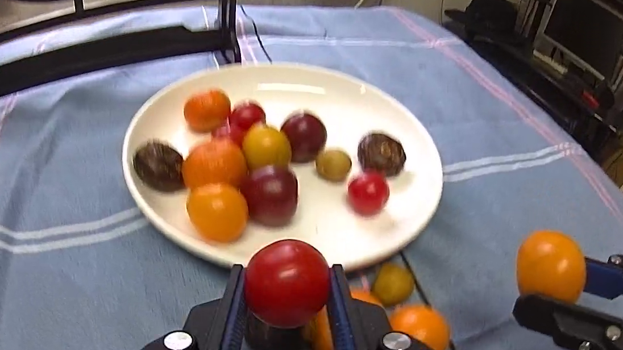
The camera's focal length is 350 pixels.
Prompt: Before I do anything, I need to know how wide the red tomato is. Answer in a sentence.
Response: The real-world width of the red tomato is close to 2.6 centimetres.

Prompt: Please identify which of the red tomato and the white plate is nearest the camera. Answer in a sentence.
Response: The nearer to the camera, of the red tomato and the white plate, is the red tomato.

